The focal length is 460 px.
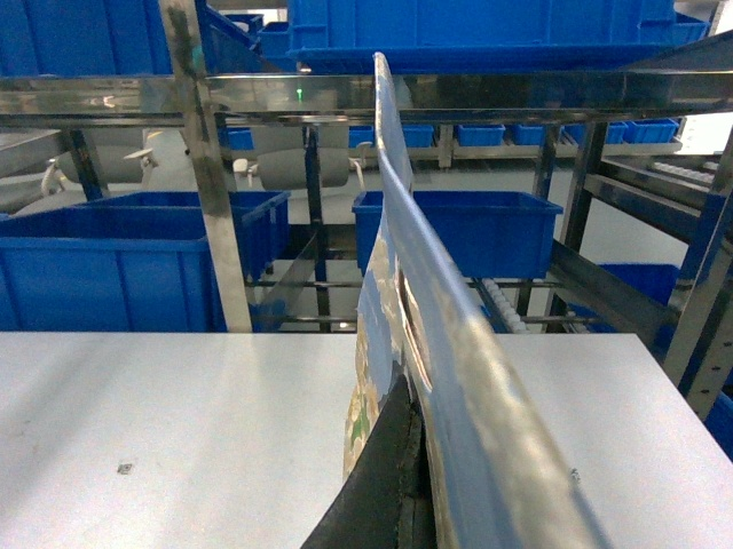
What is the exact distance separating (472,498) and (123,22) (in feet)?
3.027

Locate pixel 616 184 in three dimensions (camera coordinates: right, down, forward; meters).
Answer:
(0.541, -0.227, 1.045)

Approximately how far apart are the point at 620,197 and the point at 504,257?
28.6cm

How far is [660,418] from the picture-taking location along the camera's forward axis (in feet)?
1.721

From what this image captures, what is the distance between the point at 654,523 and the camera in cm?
41.6

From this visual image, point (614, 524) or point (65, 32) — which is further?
point (65, 32)

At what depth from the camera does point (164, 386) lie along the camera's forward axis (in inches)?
22.87

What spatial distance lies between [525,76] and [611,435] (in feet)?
1.312

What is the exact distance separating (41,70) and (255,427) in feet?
2.381

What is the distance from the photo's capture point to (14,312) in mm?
740

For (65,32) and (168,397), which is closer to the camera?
(168,397)

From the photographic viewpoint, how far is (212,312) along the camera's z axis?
2.479 feet

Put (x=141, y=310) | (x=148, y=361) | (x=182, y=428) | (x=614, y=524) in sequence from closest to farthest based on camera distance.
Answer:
(x=614, y=524)
(x=182, y=428)
(x=148, y=361)
(x=141, y=310)

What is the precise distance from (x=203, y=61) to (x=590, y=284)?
859 millimetres

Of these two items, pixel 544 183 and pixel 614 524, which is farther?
pixel 544 183

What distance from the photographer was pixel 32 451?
0.494 meters

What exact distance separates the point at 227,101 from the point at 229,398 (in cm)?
35.0

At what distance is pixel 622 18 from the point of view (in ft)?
1.559

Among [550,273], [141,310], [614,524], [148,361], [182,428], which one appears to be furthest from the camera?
[550,273]

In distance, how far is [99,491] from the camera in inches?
17.81

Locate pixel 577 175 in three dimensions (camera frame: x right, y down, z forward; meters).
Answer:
(0.525, -0.288, 1.214)

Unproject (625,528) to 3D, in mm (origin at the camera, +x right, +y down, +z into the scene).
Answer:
(222, 221, 413)

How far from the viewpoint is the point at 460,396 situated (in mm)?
68
